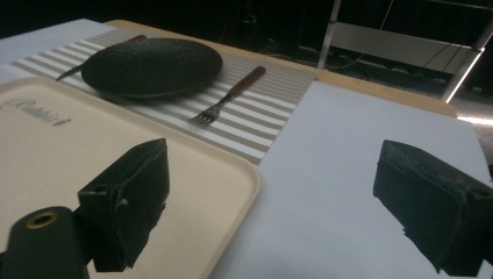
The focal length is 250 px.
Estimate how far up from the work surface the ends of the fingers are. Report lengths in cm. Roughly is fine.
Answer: 12 centimeters
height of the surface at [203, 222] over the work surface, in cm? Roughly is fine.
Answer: 0 centimeters
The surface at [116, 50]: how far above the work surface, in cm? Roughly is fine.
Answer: 2 centimeters
